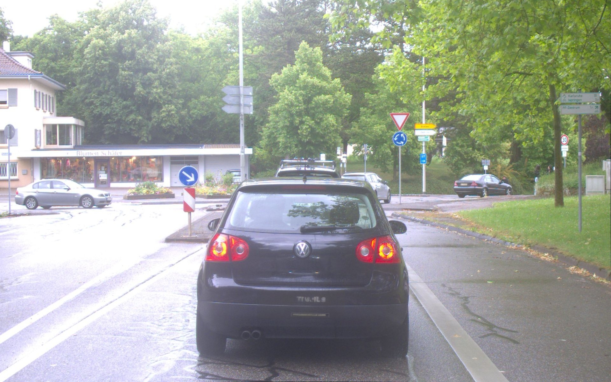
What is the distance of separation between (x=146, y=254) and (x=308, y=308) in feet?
38.2

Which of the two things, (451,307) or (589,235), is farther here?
(589,235)

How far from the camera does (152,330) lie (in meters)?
10.5

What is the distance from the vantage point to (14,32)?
112 feet

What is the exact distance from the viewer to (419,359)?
8.97 m

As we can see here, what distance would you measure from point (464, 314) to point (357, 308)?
4.08 m

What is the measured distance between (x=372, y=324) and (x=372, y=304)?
147mm

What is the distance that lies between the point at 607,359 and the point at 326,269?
275 cm

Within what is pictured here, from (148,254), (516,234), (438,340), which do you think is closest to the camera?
(438,340)

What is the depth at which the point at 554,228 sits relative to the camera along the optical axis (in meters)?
25.0

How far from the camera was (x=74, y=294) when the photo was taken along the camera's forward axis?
13.4 m

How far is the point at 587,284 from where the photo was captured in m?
15.6

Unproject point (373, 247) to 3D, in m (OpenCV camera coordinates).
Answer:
(0.53, 0.45, 8.23)

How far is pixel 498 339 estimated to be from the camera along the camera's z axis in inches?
402

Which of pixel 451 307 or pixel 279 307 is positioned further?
pixel 451 307

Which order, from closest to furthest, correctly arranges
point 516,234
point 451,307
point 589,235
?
point 451,307
point 589,235
point 516,234

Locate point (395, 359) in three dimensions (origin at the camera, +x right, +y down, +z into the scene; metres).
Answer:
(0.70, 1.31, 8.35)

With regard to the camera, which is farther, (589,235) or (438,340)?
(589,235)

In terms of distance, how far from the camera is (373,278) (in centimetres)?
828

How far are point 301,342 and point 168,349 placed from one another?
1.69 m

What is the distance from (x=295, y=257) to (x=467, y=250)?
13704mm

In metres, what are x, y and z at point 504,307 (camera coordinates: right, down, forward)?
(2.33, 1.39, 12.68)

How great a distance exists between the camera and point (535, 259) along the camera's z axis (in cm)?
1996
